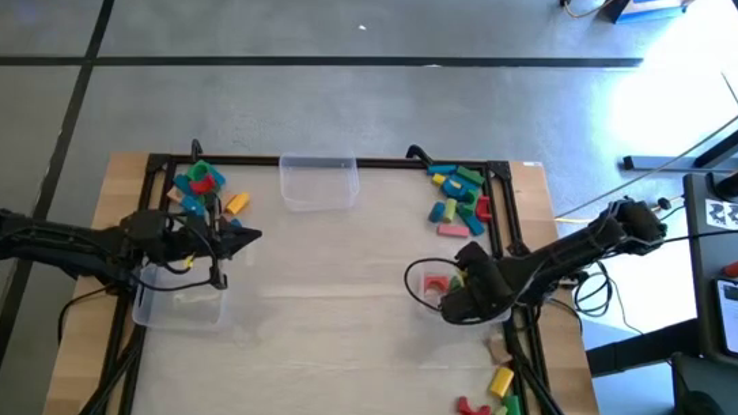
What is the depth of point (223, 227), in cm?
78.8
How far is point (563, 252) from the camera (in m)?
0.687
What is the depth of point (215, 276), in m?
0.755
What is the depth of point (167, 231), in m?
0.758
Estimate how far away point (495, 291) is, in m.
0.704
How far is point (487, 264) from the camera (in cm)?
71.9
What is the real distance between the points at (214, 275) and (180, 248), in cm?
8.4
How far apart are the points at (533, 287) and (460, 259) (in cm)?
17.4
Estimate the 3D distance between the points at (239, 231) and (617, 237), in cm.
61.9
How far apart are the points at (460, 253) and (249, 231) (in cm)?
42.1
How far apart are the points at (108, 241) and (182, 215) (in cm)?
15.5
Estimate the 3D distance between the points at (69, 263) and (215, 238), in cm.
31.0
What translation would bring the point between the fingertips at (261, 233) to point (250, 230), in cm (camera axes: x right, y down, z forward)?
-1.9, -0.5, -0.6
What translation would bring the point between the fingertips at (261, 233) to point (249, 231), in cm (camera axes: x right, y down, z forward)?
-2.2, -0.3, -0.8
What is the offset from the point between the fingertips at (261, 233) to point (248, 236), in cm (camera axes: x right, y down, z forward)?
-2.4, 0.5, -1.0
